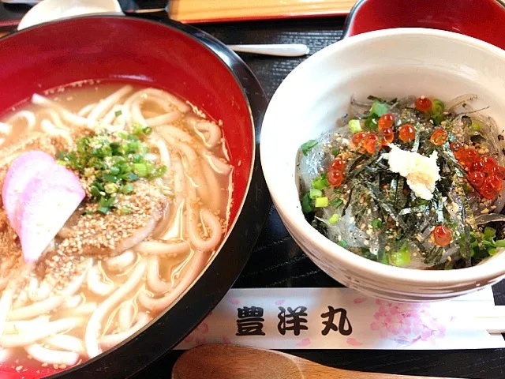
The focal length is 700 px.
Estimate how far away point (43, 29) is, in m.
0.392
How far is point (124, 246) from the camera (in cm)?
34.8
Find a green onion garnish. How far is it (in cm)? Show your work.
Pixel: (111, 164)
Opposite edges: (59, 163), (164, 166)
Span in the image = sqrt((164 - 59)^2 + (166 - 163)^2) = 105 px
Actual span: about 5.4 cm
Depth = focal length * actual span / span in the image = 700 * 5.4 / 105 = 36.0 cm
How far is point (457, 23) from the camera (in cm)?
38.2
